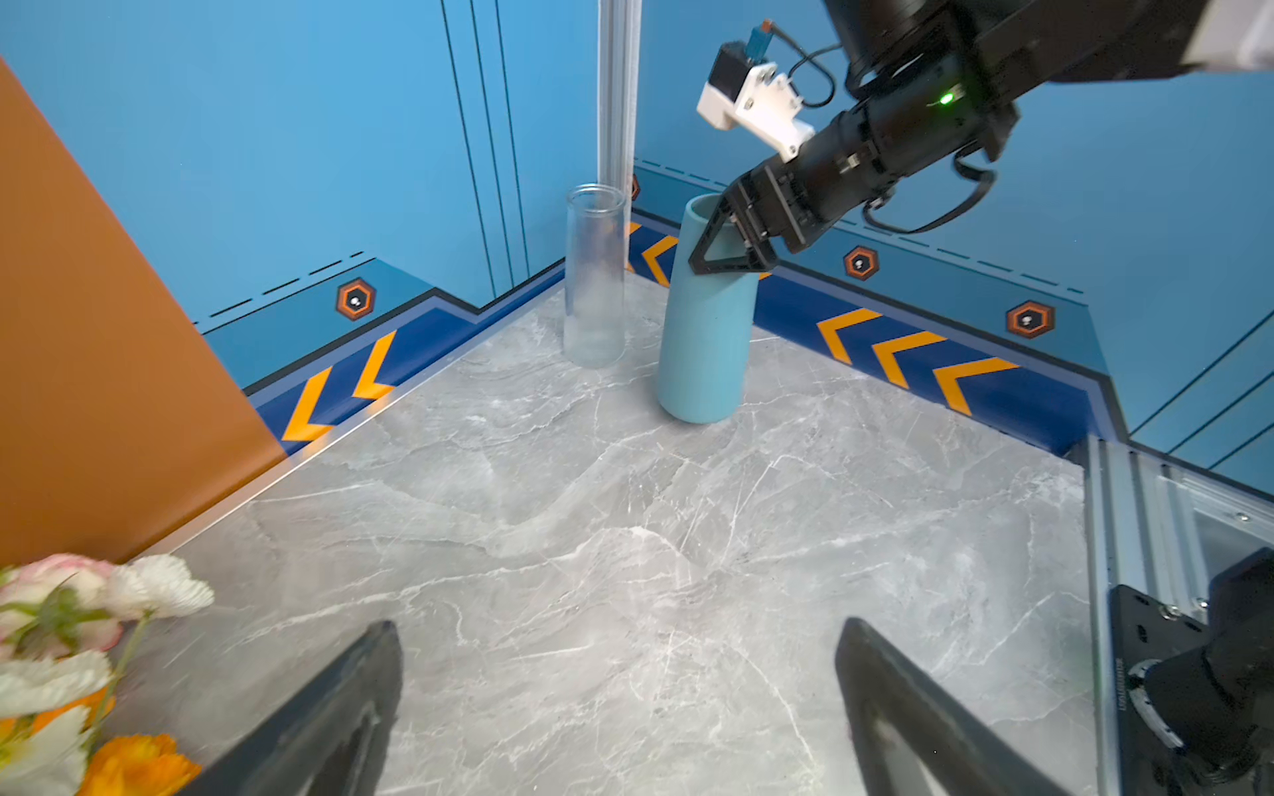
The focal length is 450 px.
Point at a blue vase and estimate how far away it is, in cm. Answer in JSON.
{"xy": [705, 343], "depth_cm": 44.6}
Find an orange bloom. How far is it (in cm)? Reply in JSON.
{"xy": [139, 767], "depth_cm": 28.5}
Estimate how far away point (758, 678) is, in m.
0.357
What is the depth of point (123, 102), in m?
0.311
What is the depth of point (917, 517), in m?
0.462
